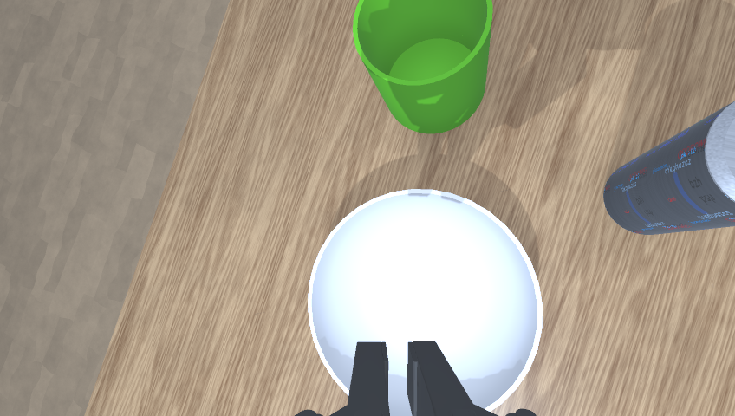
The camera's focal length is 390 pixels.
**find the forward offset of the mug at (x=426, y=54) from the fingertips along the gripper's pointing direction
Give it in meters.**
That'd be 0.189 meters.

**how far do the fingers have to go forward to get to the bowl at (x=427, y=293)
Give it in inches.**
6.2 inches more.

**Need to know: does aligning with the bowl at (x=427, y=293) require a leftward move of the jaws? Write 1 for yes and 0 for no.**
0

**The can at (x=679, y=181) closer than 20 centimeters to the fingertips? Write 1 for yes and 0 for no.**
1

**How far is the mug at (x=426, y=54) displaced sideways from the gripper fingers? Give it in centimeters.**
Roughly 4.1 centimeters right.

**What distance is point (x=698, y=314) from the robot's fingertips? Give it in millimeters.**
My estimate: 241 millimeters.

